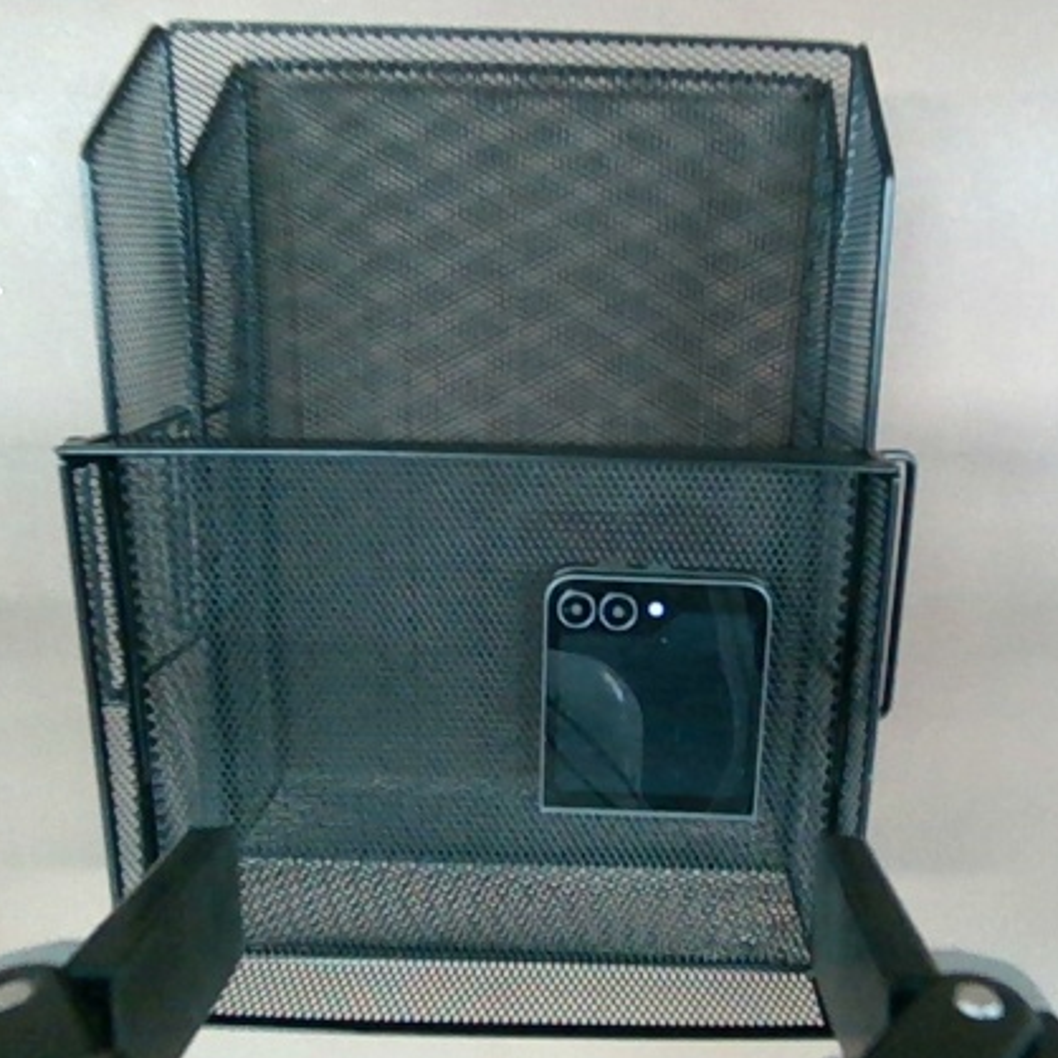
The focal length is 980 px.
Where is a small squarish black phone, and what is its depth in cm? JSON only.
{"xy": [654, 651], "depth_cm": 31.1}
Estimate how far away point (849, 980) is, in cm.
12.7
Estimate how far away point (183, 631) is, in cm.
36.5
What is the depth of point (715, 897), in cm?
39.8
